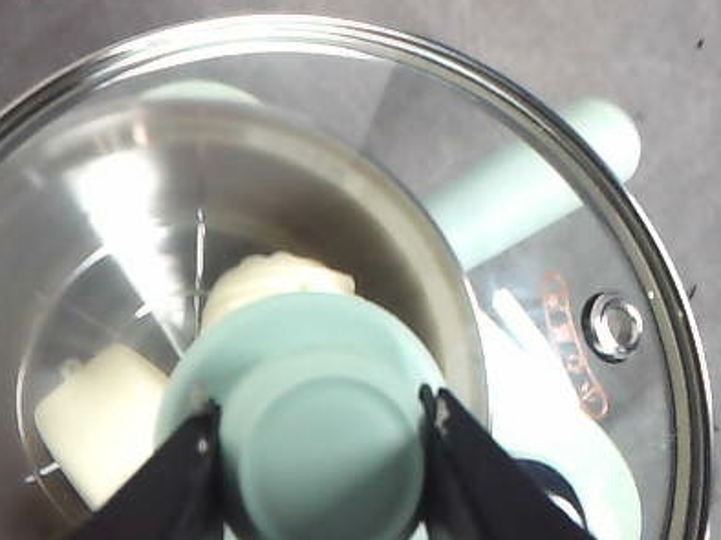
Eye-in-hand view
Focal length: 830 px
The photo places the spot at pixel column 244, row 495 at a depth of 0.11 m.
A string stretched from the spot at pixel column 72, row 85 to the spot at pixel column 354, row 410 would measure 0.08 m.
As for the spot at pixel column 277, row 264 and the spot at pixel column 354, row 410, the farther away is the spot at pixel column 277, row 264.
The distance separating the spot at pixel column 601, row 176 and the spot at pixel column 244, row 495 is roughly 0.10 m.
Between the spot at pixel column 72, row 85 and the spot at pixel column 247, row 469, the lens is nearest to the spot at pixel column 247, row 469.
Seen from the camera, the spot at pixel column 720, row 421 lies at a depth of 0.39 m.
